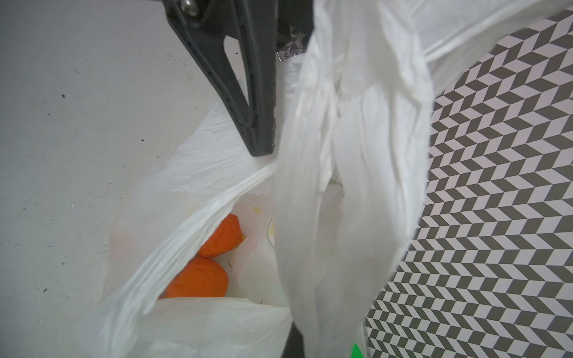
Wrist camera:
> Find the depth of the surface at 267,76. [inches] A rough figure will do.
Close to 3 inches.
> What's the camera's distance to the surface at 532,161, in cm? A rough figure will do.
The camera is 34 centimetres from the surface at 532,161.
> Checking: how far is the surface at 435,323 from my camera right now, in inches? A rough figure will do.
Looks like 16 inches.
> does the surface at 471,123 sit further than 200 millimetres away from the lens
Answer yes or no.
Yes.
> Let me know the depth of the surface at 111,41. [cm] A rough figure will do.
It's about 31 centimetres away.
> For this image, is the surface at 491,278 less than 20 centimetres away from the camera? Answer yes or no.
No.
